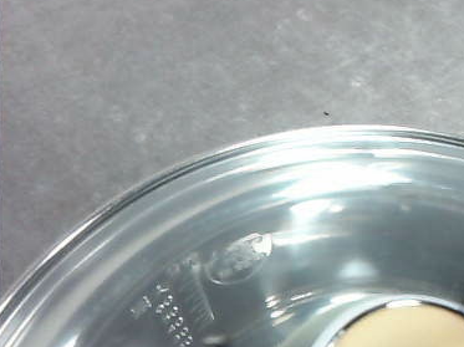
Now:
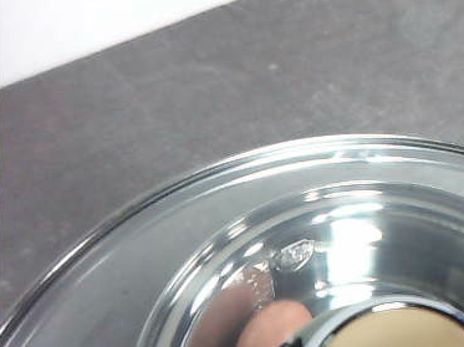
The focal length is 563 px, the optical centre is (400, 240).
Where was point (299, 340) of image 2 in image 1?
moved
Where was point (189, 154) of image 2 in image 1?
[105, 105]
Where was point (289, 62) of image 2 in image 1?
out of view
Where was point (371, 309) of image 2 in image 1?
moved
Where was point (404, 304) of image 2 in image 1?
moved
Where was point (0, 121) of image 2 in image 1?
out of view
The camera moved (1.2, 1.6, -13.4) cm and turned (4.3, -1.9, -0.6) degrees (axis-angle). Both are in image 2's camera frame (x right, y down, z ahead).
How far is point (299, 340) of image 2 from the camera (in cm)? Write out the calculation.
In image 1: it moved, so can't triangulate
Depth by eye ≈ 12.7 cm
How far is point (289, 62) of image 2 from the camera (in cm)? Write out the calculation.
In image 1: out of view, so can't triangulate
Depth by eye ≈ 62.7 cm
